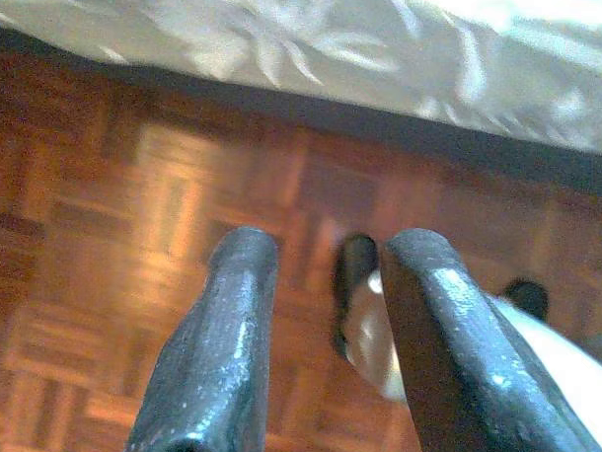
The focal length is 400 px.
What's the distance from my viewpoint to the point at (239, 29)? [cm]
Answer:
roughly 29.2 cm
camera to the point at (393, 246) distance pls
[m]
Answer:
roughly 0.096 m
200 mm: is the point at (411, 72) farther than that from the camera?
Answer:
yep
